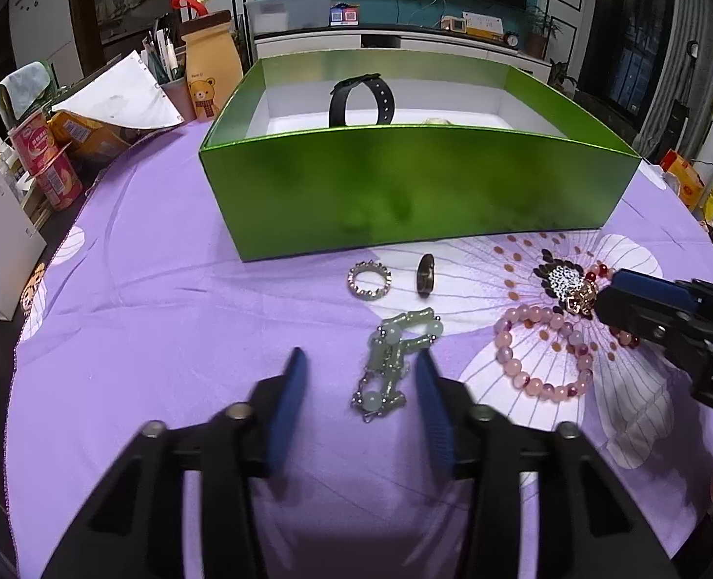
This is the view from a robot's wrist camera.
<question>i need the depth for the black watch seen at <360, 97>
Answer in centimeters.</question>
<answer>26.6 centimeters.</answer>
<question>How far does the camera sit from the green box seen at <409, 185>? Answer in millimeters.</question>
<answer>134 millimeters.</answer>
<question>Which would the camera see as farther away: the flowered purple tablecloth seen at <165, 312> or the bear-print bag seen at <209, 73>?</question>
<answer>The bear-print bag.</answer>
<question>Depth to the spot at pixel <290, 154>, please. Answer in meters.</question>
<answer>0.111 meters.</answer>
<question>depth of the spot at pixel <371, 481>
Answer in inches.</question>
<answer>3.9 inches.</answer>
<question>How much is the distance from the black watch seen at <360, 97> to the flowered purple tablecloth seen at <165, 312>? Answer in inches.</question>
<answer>10.6 inches.</answer>
